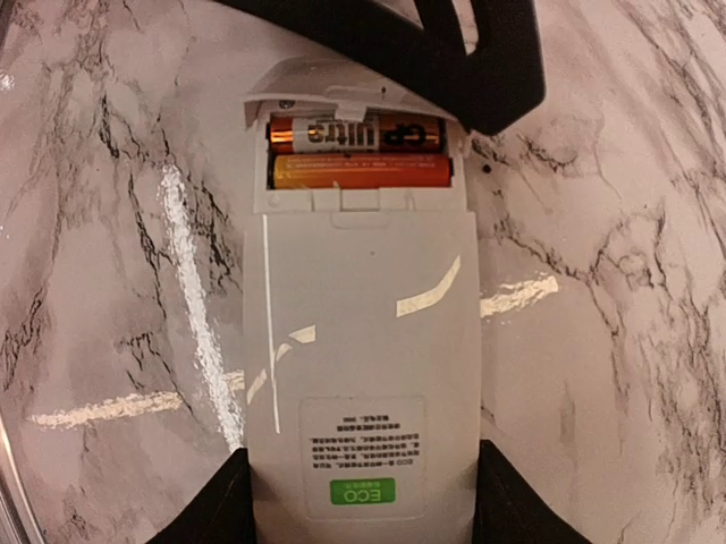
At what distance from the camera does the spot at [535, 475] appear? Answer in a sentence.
I'd say 95 mm.
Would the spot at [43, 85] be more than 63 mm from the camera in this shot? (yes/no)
yes
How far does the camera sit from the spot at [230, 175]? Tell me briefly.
Roughly 109 mm from the viewpoint.
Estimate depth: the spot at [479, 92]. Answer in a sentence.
The camera is 61 mm from the spot at [479, 92].
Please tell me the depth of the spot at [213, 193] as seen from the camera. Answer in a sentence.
It's about 108 mm away.
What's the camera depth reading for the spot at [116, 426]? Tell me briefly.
Estimated at 97 mm.
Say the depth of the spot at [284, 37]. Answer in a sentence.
That's 117 mm.
